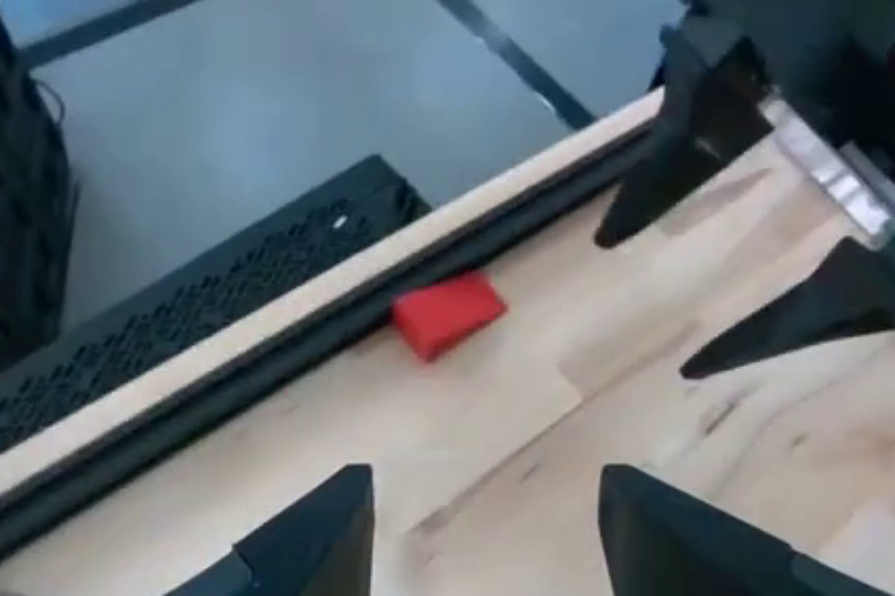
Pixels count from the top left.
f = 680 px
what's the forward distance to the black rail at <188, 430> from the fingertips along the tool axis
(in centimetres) 19.6 cm.
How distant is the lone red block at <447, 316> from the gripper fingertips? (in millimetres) 249 mm.
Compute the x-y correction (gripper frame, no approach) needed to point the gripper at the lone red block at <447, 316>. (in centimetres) Right 0.2 cm / down 3.2 cm.
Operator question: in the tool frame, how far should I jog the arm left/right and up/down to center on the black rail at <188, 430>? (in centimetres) Left 12.0 cm / down 7.4 cm.
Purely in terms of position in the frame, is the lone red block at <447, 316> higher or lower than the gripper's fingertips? Higher.
